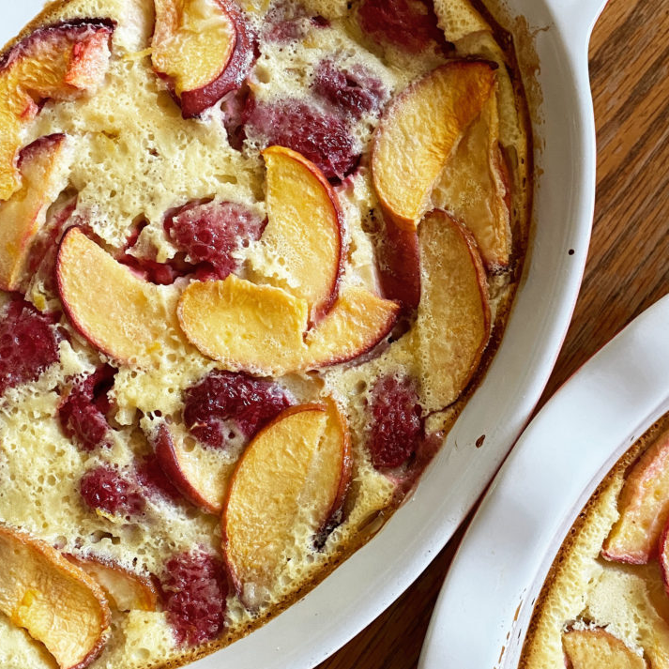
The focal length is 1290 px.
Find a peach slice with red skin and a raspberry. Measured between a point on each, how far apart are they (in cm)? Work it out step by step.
Peach slice with red skin: pixel (279, 326), depth: about 34.0 cm
Raspberry: pixel (304, 133), depth: about 34.4 cm
Offset in the image plane: about 5.2 cm
Depth offset = 34.4 - 34.0 = 0.4 cm
Total distance = sqrt(offset in the image plane^2 + depth offset^2) = sqrt(5.2^2 + 0.4^2) = 5.2 cm
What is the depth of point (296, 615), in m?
0.344
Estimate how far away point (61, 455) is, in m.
0.343
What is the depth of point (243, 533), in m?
0.343
